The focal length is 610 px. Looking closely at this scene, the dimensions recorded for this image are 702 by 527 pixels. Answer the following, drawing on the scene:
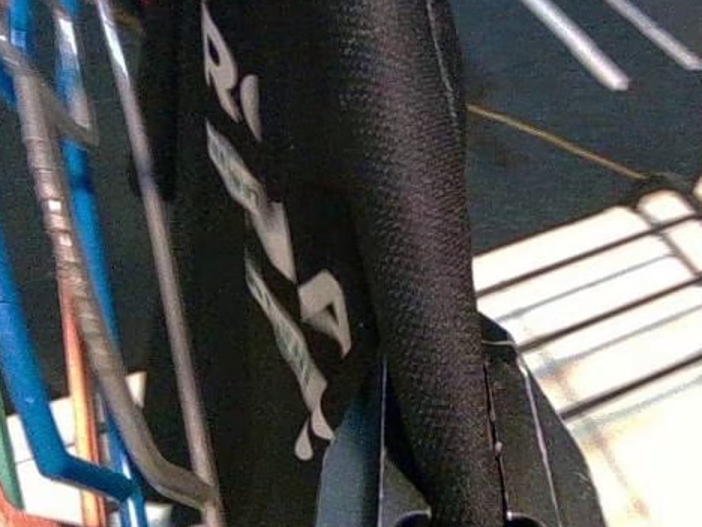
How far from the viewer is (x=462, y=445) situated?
0.068m

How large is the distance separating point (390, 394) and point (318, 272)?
0.048 meters

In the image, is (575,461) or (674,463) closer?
(575,461)

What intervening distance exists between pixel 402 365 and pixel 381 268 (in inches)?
0.45

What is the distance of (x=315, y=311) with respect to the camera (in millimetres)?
135

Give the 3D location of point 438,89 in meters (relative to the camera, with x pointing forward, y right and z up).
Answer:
(0.075, 0.011, 0.022)

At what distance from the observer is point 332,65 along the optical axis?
0.076m

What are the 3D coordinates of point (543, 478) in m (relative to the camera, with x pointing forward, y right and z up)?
(0.068, 0.022, -0.024)

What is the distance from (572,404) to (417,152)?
32.10 inches

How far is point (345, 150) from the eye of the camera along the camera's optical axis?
2.98 inches

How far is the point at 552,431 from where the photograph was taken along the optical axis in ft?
0.245

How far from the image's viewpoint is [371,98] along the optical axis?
0.243ft

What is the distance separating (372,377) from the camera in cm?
8.3

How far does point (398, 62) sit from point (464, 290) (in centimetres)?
2.9

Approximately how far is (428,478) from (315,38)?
0.182ft

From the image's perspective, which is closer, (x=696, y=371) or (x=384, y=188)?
(x=384, y=188)

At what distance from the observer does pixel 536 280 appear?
0.925 m

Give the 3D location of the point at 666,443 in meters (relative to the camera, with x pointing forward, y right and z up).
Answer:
(0.765, 0.408, -0.233)

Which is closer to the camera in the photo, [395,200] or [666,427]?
[395,200]

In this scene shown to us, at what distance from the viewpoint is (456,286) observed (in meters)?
0.071
